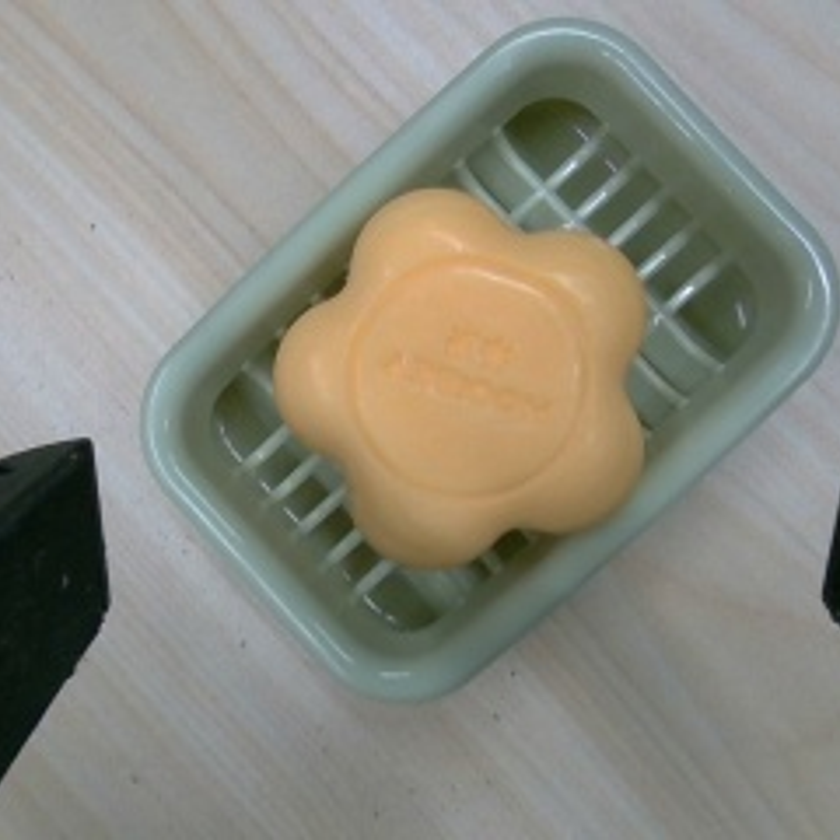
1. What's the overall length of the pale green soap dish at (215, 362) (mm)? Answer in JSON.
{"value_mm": 121}
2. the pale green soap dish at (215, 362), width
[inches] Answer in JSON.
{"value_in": 3.3}
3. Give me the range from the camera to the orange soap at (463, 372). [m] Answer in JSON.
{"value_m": 0.121}
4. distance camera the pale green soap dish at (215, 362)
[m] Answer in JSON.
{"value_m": 0.146}
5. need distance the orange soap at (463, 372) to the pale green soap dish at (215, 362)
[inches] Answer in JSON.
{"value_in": 2.1}
